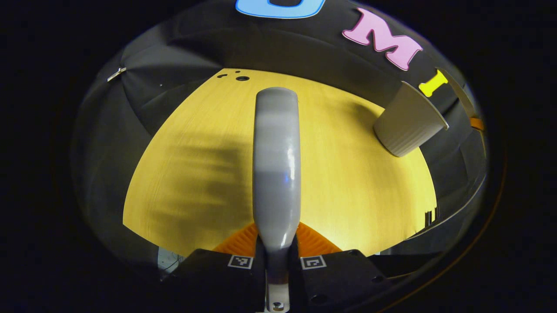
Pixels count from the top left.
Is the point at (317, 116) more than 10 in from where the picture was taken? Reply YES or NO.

YES.

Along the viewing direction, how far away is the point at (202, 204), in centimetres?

20.2 cm.

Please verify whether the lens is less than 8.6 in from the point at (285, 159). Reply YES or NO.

YES.

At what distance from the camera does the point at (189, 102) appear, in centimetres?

34.8 cm.

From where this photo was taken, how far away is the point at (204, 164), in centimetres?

24.6 cm.

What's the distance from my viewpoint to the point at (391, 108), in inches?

12.4 in.

